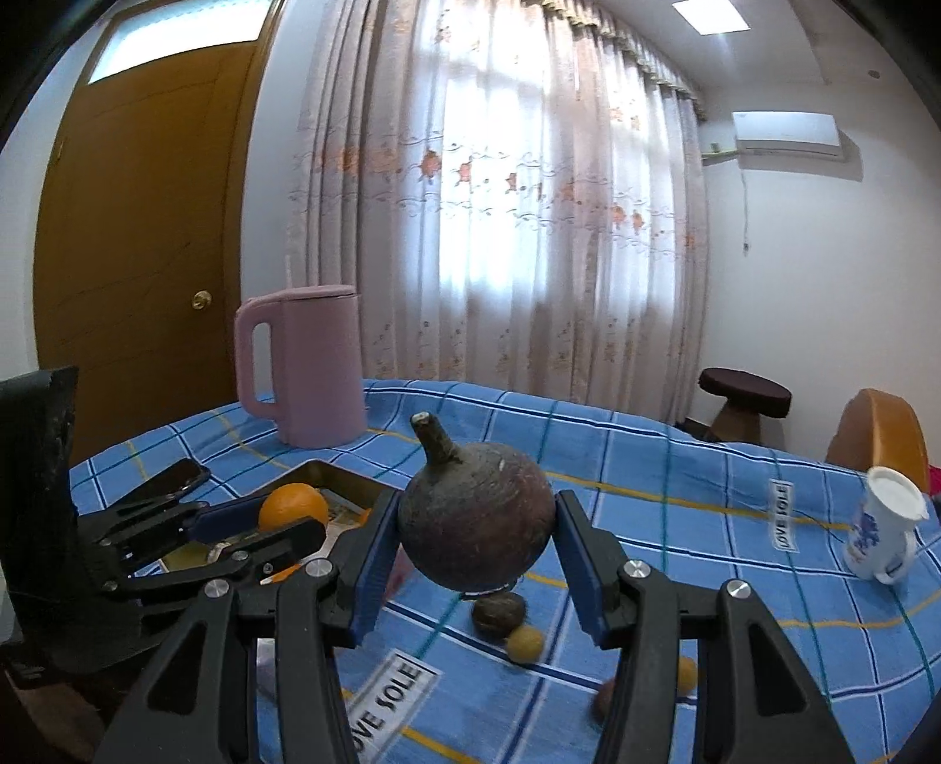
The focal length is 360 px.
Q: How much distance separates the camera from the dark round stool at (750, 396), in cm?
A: 148.9 centimeters
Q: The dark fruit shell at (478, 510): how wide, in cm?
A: 4.5 centimeters
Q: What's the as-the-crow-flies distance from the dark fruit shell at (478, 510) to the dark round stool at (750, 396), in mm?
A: 2010 millimeters
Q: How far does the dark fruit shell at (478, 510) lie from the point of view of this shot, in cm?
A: 9.3 centimeters
